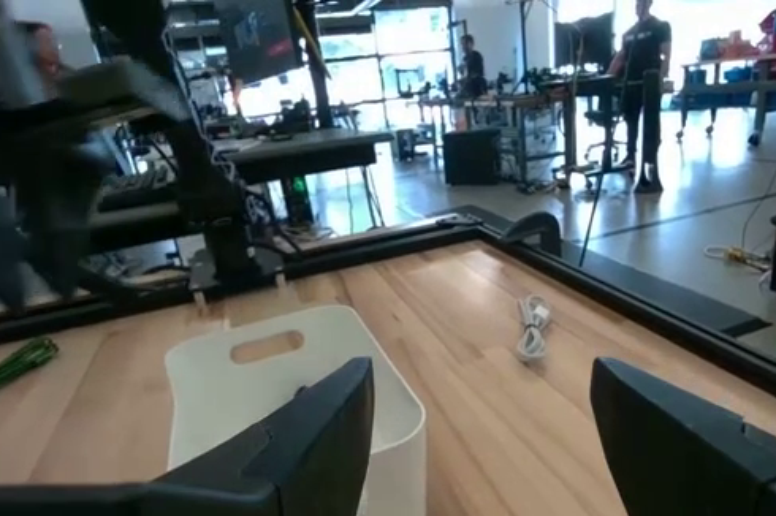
Move the jaws to point at the white bin at (228,393): how far each way?
(a) right 0.184 m / up 0.171 m
(b) left 0.184 m / up 0.171 m
(c) left 0.184 m / down 0.171 m
(d) right 0.184 m / down 0.171 m
(c)
What's the distance to the white bin at (228,393) from the camera position?
(a) 0.754 m
(b) 0.415 m
(b)
